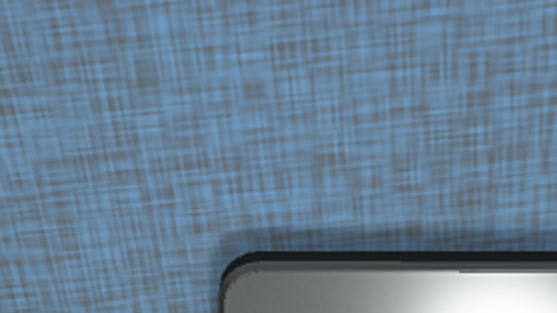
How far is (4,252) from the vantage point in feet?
0.818

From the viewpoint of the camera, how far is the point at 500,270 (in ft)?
0.799

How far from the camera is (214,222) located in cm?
24.6

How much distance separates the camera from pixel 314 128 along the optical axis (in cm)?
23.6

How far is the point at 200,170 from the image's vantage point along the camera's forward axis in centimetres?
24.0

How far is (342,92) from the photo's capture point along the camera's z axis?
9.15 inches

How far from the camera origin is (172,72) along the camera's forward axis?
9.05 inches

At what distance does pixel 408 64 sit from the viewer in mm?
230
